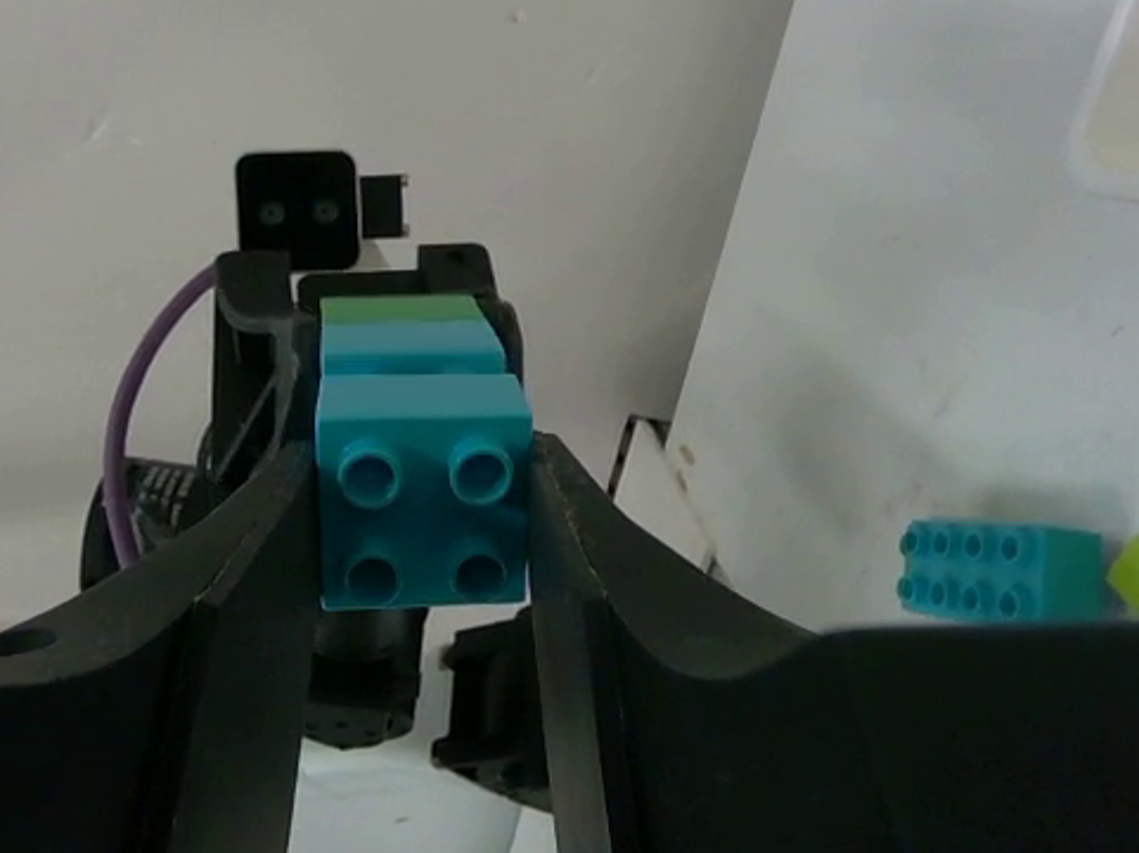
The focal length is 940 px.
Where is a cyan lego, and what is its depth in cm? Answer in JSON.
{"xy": [969, 569], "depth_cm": 28.8}
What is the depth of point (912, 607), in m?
0.311
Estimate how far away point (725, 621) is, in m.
0.075
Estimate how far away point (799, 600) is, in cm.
44.5
